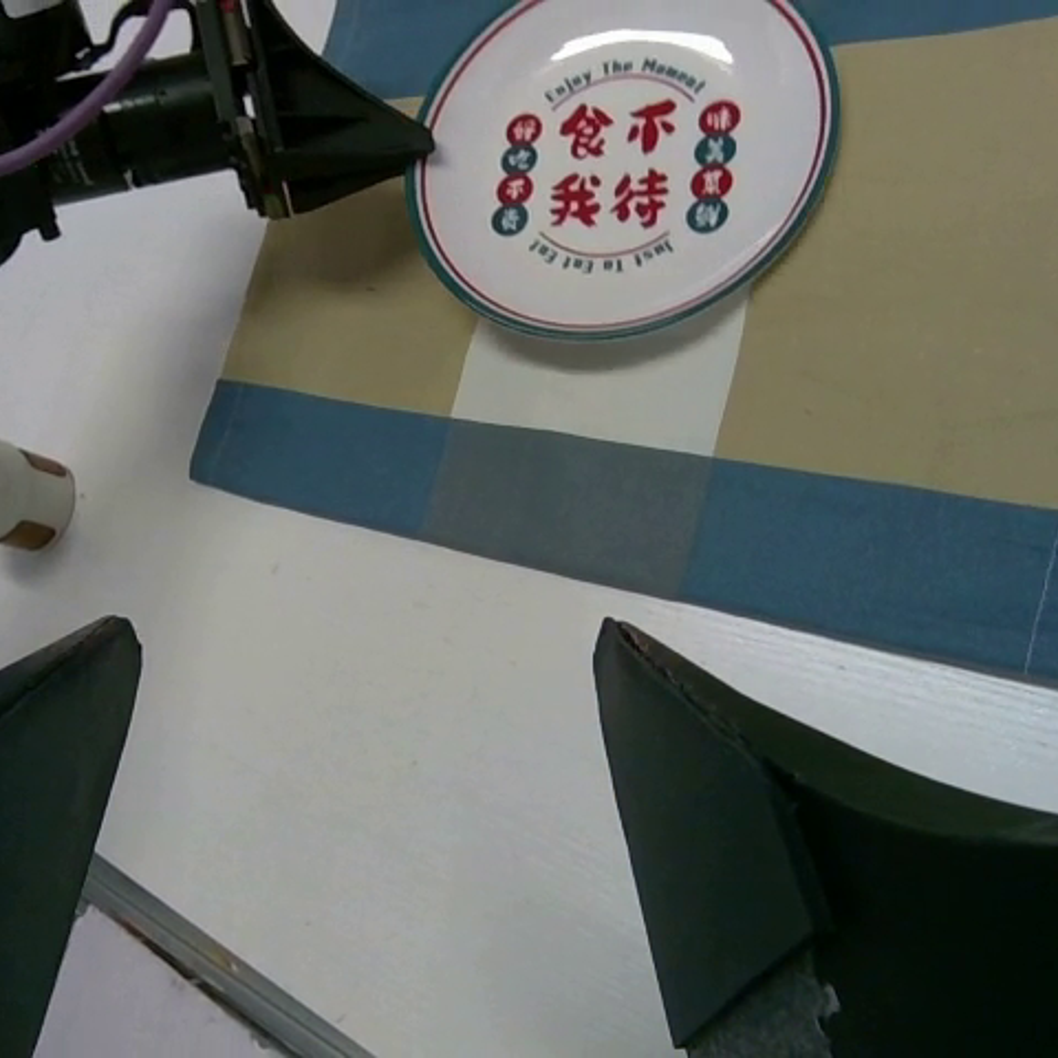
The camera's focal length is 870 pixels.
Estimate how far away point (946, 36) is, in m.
0.360
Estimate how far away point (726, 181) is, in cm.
39.8
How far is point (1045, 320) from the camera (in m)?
0.319
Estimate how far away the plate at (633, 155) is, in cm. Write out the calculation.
Real size ≈ 20.1 cm
Opposite edges: (411, 170), (827, 170)
Size in pixels = 827 - 411 = 416 px
Depth = focal length * real size / size in pixels = 870 * 20.1 / 416 = 42.0 cm
